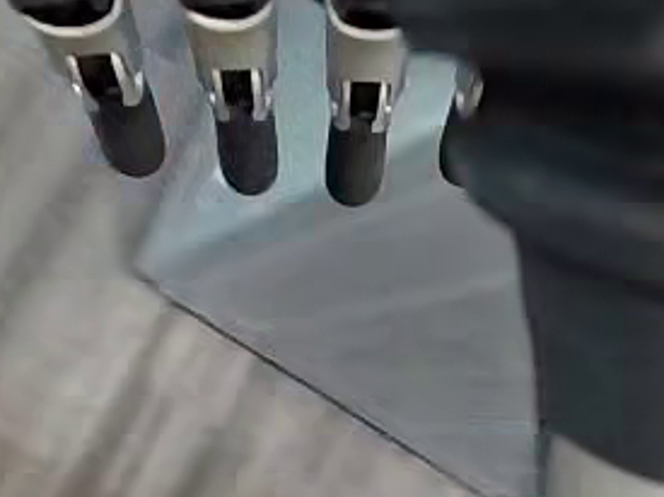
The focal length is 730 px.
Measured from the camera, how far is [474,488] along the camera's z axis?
786mm

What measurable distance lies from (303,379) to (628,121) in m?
0.643

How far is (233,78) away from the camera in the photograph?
14.2cm

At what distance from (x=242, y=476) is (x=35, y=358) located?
0.734 ft

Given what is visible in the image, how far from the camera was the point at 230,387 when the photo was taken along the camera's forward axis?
0.699 meters

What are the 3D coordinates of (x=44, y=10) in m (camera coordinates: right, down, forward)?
(-0.033, -0.027, 0.089)

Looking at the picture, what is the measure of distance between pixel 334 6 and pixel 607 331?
67mm

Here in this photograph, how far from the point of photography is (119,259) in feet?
2.172

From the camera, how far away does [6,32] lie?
0.647 m

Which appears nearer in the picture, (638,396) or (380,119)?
(638,396)

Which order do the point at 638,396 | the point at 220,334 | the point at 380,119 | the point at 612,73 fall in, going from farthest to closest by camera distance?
the point at 220,334 > the point at 380,119 > the point at 638,396 > the point at 612,73

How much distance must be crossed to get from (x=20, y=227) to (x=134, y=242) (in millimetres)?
98

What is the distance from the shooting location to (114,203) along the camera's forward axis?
26.41 inches

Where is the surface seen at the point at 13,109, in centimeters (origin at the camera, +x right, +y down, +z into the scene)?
(-27.1, -11.5, 63.5)

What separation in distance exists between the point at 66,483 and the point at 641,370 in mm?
610

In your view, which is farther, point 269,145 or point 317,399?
point 317,399

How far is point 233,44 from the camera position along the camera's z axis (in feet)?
0.412

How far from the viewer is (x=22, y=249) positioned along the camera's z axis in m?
0.615

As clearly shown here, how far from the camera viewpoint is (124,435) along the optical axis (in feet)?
2.059

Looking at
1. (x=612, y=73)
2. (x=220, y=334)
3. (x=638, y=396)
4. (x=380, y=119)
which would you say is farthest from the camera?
(x=220, y=334)

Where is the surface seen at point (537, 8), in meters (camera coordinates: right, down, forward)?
(0.013, -0.015, 0.049)

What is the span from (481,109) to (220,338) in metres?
0.656

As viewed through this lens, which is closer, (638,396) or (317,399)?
(638,396)
